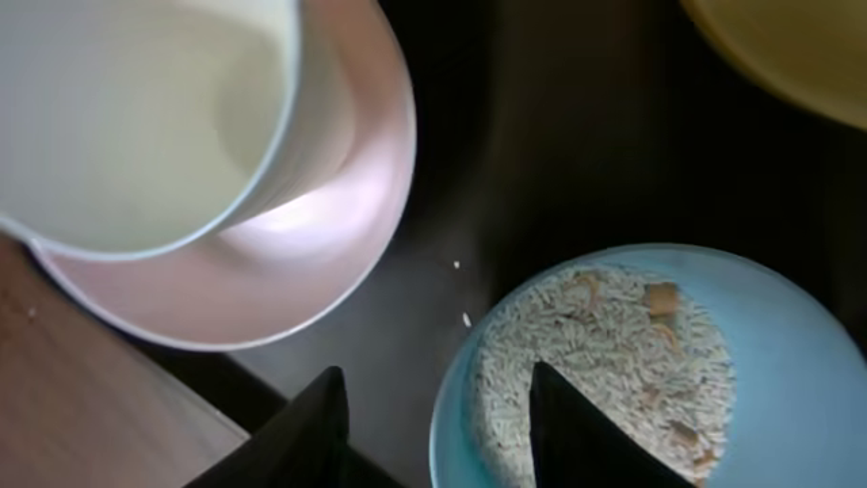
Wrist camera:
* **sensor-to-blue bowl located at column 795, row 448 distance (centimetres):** 13.4
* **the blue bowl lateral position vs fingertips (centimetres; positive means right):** +11.3
